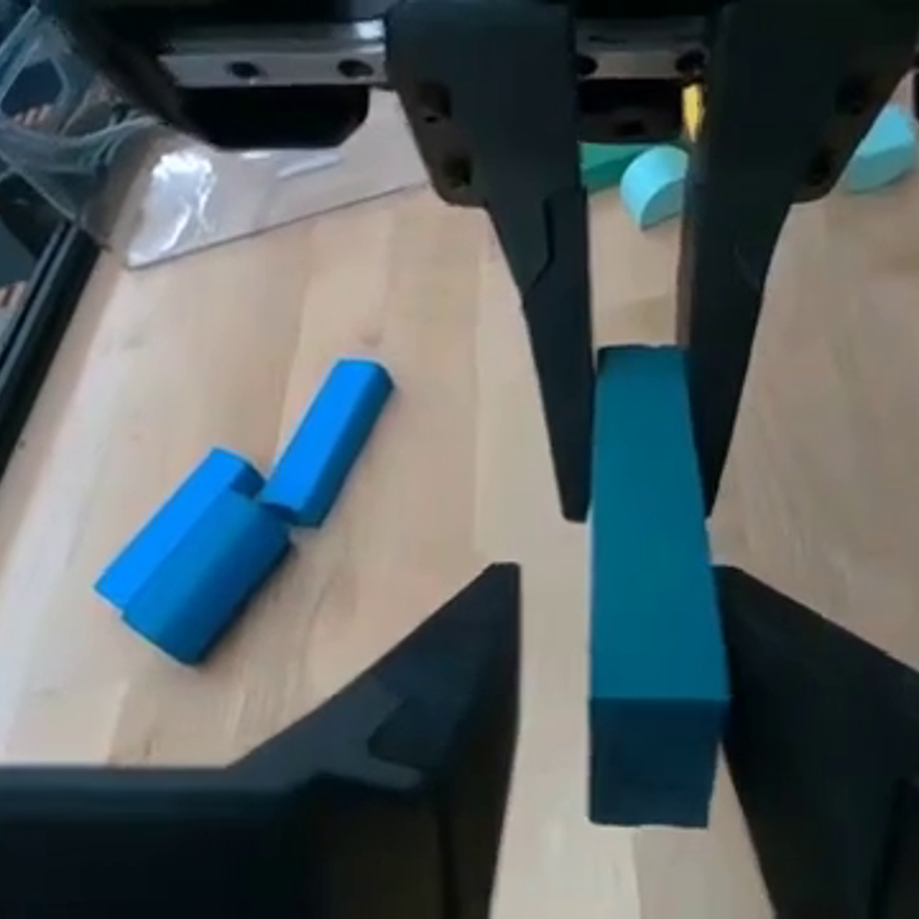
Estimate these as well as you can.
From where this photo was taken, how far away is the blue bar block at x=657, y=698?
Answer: Around 3.2 in.
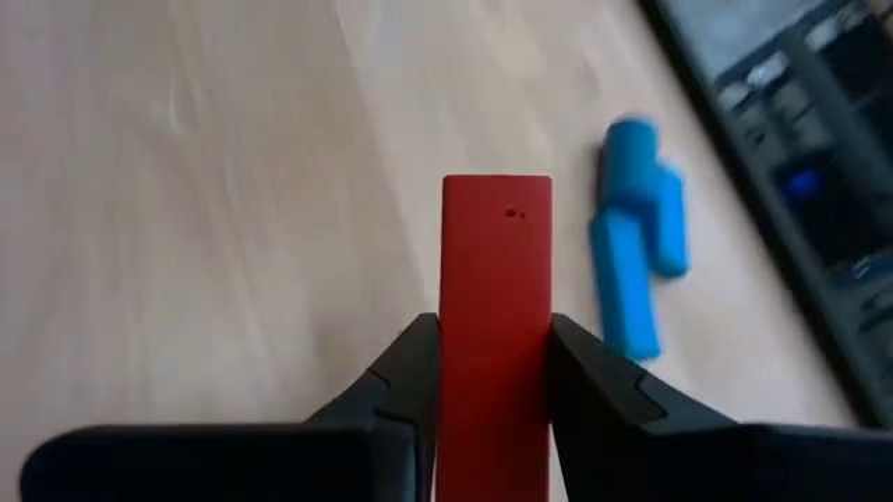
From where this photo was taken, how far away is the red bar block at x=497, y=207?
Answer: Around 3.9 in.
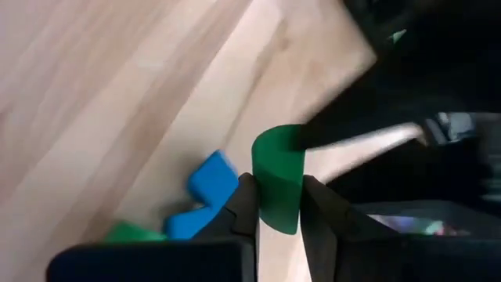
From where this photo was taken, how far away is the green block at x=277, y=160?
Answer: Around 4.0 in.
